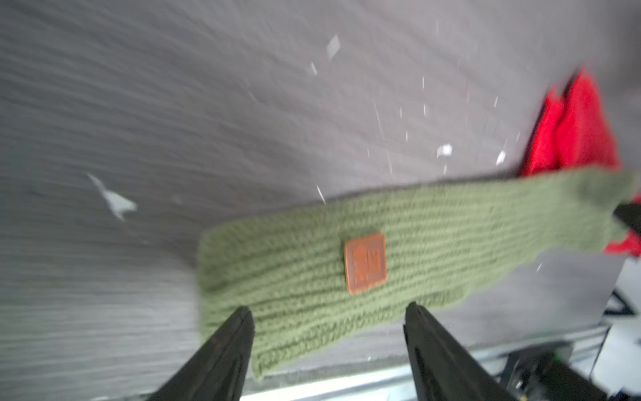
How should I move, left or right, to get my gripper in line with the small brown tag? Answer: Right
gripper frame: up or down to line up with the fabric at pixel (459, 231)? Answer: Down
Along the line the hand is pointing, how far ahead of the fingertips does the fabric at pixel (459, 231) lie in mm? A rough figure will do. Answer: Roughly 102 millimeters
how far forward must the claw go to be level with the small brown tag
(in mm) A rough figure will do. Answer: Roughly 56 millimeters
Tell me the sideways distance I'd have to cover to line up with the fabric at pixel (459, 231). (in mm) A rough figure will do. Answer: 121 millimeters right
